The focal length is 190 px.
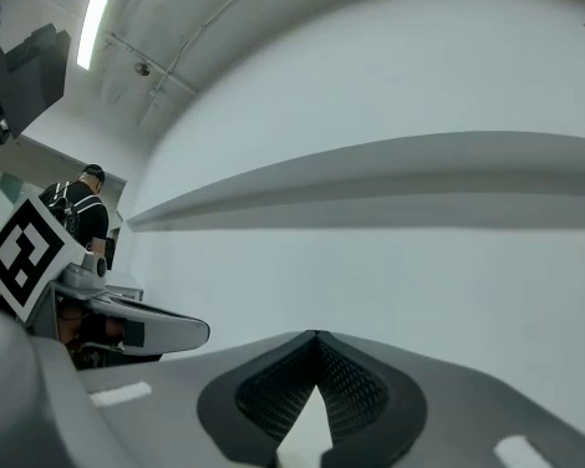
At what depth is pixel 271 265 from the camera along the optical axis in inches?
26.25

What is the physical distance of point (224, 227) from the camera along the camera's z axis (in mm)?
919

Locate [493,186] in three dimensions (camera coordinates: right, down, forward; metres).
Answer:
(0.504, -0.131, 0.310)

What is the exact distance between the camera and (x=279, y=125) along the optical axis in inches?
24.38

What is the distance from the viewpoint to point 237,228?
33.59 inches

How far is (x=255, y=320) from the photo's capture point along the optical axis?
25.51 inches

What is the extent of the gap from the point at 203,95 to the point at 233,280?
192.8cm

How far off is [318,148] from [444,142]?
310 mm

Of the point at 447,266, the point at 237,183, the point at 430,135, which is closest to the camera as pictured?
the point at 430,135

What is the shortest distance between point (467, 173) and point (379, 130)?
0.900ft

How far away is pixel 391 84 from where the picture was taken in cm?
39.1

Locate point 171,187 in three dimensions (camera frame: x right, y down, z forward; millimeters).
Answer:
(-821, -312, 1174)

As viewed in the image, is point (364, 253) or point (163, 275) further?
point (163, 275)

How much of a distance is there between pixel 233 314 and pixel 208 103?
1563 mm

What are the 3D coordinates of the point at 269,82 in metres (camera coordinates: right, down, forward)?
(-0.139, -0.755, 0.810)

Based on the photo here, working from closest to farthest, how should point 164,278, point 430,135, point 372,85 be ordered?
point 430,135, point 372,85, point 164,278

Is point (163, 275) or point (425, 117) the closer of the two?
point (425, 117)

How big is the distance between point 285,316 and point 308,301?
99 millimetres

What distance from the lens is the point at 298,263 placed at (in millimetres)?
602

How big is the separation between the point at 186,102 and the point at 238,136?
228.1 centimetres

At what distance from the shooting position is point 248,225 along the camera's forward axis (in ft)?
2.65

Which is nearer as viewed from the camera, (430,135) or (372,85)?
(430,135)

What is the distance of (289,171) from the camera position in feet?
1.94
